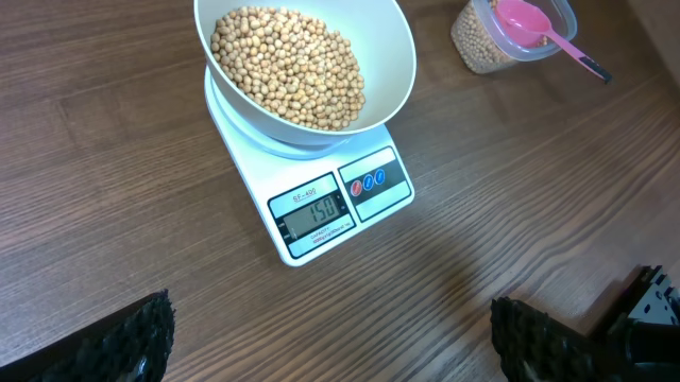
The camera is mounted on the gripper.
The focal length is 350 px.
Input: Work out how far the spot at pixel column 163, row 104 is from the camera's viewpoint. I need it in cm. A rough figure will do. Reply in plain English.
Output: 29 centimetres.
Input: Length of the straight line joining the spot at pixel column 257, row 304 and the spot at pixel column 640, row 285 in cm? A rough figure will do. Reply in plain English.
Output: Just about 49 centimetres.
Input: The spot at pixel column 640, row 285 farther than the spot at pixel column 257, row 304 by in cm? A rough figure will do. Reply in plain English.
Output: 17 centimetres behind.
Input: I want to know how far the spot at pixel column 139, row 163 is from the camera. I need it in cm. A rough figure will do. Reply in plain English.
Output: The camera is 27 centimetres from the spot at pixel column 139, row 163.
Input: Okay, the spot at pixel column 522, row 241 versus the spot at pixel column 374, row 167: which one's closer to the camera? Reply in plain English.
Output: The spot at pixel column 374, row 167.
Input: For the log: distance between the spot at pixel column 163, row 104 and the spot at pixel column 522, row 241 in cm? A rough figure will do. Reply in plain English.
Output: The distance is about 41 centimetres.
